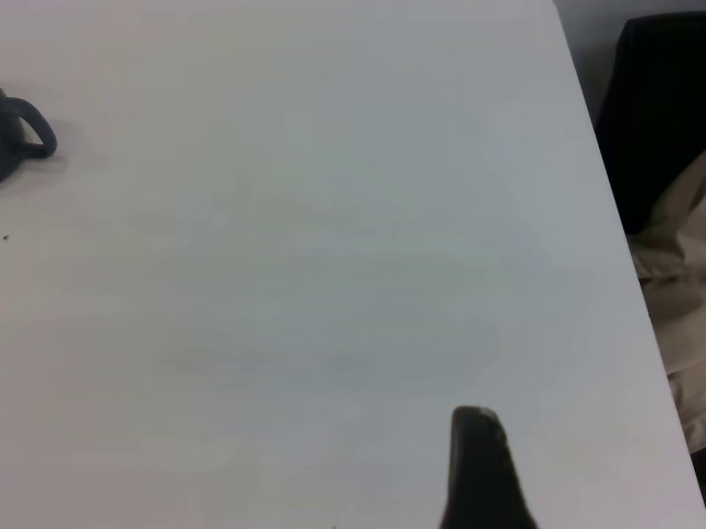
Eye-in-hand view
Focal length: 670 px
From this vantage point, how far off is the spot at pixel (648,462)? 46.9 centimeters.
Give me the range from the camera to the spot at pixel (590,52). 80.6 centimeters.
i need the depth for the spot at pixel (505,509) 9.2 centimeters.
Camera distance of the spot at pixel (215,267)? 52.8 centimeters.
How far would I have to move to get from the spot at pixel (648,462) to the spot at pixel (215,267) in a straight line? 34.5 centimeters.
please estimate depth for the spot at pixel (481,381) 49.2 centimeters.
